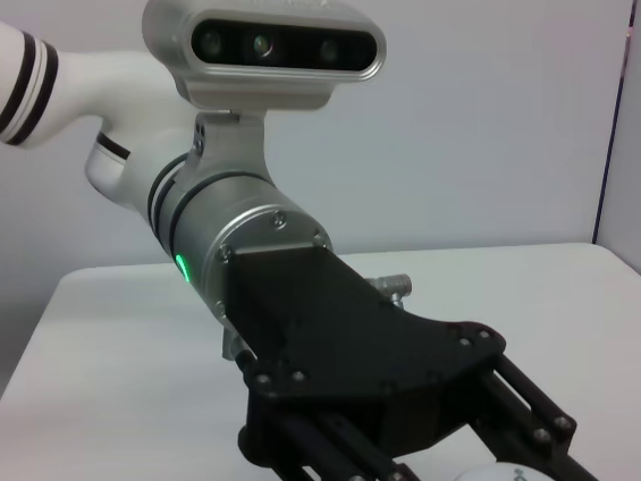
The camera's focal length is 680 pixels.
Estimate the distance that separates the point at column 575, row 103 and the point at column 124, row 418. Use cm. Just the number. 55.2
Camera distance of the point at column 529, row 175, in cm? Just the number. 76.7
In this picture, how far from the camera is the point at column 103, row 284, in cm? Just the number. 68.7
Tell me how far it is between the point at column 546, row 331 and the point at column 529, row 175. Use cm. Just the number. 22.3
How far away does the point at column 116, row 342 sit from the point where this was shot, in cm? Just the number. 59.0
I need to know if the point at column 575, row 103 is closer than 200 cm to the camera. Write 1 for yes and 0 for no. 1
